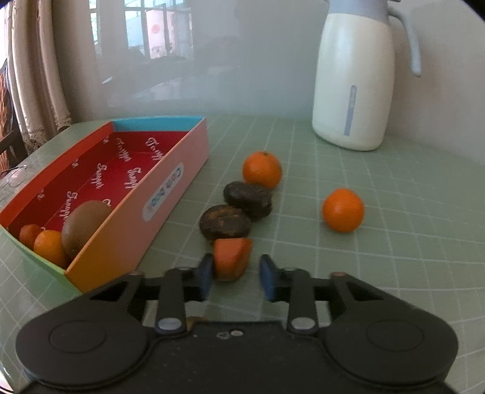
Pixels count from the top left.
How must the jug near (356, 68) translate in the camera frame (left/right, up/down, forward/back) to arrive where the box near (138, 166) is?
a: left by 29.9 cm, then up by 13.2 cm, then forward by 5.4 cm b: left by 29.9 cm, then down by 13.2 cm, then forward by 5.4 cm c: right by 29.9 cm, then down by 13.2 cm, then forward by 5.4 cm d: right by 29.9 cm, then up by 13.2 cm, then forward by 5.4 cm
b
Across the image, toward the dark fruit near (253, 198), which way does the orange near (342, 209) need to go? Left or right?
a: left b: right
a
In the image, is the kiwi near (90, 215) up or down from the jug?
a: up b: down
b
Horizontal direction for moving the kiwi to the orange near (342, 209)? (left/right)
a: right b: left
a
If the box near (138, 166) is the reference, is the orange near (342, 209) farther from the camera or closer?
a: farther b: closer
b
